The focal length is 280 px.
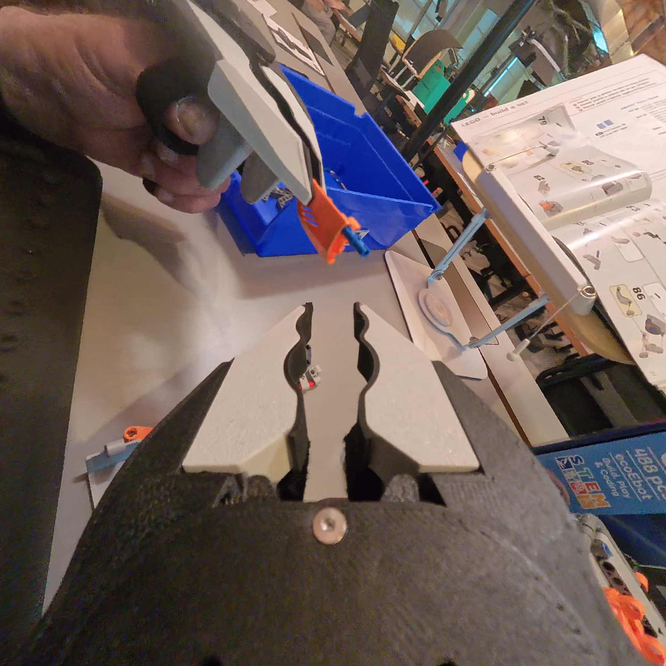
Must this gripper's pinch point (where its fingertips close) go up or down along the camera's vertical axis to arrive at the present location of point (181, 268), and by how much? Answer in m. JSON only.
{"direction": "up", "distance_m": 0.041}

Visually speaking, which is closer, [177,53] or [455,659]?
[455,659]

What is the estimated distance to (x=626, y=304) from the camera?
10.26 inches

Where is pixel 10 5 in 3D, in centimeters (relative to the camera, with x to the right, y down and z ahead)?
(-18.4, -18.6, 15.9)

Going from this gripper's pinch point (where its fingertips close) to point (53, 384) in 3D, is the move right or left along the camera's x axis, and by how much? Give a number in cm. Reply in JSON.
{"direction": "left", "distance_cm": 14.7}

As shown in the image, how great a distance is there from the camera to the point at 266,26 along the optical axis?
0.814 metres

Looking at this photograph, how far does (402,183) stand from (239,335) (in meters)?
0.371

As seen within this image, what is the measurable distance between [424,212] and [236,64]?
33.4cm

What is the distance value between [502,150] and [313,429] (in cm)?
42.8

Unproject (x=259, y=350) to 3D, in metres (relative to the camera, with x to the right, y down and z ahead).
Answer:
(-0.026, 0.006, 0.098)

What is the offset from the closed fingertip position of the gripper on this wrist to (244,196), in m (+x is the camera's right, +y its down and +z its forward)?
(-0.059, -0.075, 0.031)

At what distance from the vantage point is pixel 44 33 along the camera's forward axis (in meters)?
0.148

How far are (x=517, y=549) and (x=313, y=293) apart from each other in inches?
11.46

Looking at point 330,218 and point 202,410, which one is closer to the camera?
point 202,410

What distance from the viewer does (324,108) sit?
0.406m

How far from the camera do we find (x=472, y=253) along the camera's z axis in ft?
10.176

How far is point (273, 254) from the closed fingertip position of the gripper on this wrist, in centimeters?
18.2

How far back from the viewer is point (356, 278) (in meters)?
0.385

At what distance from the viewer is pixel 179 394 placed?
0.192m

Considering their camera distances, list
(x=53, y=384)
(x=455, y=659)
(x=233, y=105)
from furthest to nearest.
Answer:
(x=53, y=384)
(x=233, y=105)
(x=455, y=659)

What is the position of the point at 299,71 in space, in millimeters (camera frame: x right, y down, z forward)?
(-92, -728, 780)

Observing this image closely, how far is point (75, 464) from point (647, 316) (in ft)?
1.456

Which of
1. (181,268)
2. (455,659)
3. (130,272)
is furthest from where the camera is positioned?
(181,268)

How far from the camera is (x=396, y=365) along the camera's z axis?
0.093m

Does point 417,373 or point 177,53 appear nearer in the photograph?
point 417,373

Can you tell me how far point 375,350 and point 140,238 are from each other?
0.238m

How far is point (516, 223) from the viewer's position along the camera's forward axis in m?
0.320
